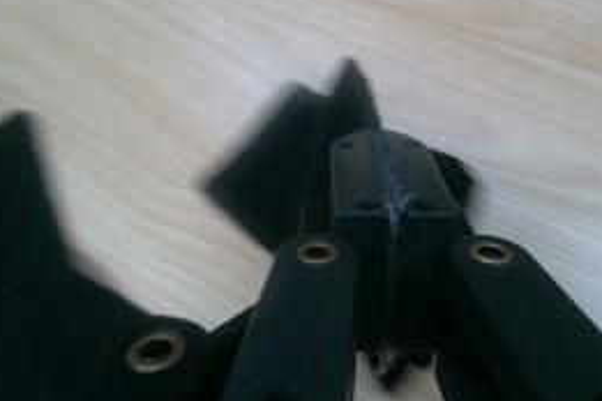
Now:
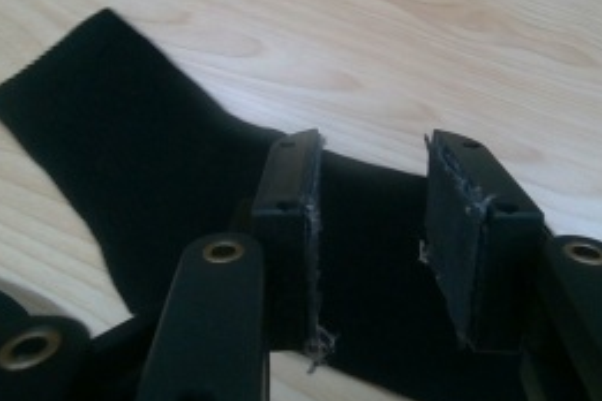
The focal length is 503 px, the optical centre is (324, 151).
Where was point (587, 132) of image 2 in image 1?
out of view
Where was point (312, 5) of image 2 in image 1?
[549, 88]
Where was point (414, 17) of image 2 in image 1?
out of view
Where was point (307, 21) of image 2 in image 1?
[545, 106]
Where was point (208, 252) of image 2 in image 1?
on the gripper
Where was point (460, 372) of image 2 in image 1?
out of view
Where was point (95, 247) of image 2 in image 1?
hidden
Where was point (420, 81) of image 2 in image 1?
out of view
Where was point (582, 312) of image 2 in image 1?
on the gripper
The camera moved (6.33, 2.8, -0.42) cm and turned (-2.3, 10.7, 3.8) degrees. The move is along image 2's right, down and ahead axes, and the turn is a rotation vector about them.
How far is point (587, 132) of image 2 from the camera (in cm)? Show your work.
In image 1: out of view, so can't triangulate
Depth by eye ≈ 21.9 cm
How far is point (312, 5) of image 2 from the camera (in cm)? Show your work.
In image 1: (549, 88)
Lens distortion: small
With the camera's turn undone = (549, 88) rotated by (2.3, -10.7, -3.8) degrees = (440, 61)
Parallax in x = 440 - 312 = 128 px
Pixels from centre = 440 - 324 = 116 px
Depth = (focal length × move right - pixels from centre × move ahead) / parallax = (503 × 6.33 - 116 × (-0.42)) / 128 = (3183.99 - (-48.72)) / 128 = 3232.71 / 128 = 25.3 cm
